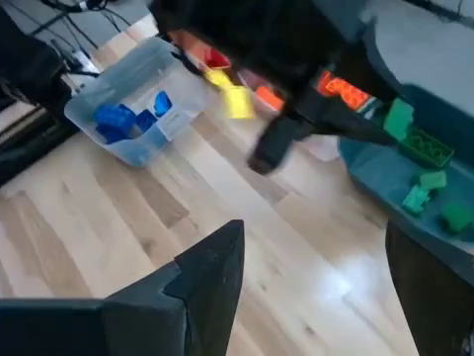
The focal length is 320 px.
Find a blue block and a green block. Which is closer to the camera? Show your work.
Blue block: pixel (162, 100), depth ≈ 53.4 cm
Green block: pixel (414, 202), depth ≈ 39.1 cm
Depths: 39.1 < 53.4
Closer: green block
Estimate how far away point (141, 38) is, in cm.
68.6
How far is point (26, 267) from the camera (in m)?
0.473
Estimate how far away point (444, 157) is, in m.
0.430
